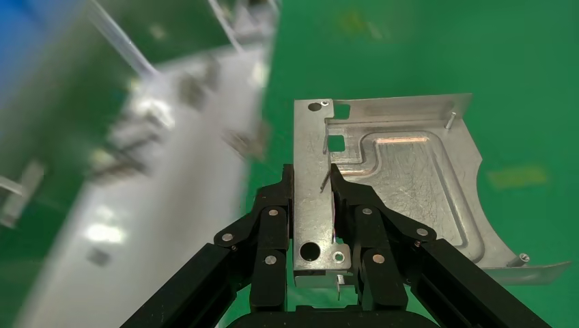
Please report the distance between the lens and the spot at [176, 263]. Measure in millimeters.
Estimated at 358 mm.

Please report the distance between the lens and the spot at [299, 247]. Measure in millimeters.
Estimated at 132 mm.

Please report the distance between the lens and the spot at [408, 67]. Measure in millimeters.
Estimated at 396 mm.

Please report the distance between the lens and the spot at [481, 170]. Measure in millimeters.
Estimated at 303 mm.

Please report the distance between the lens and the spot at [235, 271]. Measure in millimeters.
Estimated at 107 mm.

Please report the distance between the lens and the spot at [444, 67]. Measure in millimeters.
Estimated at 381 mm.

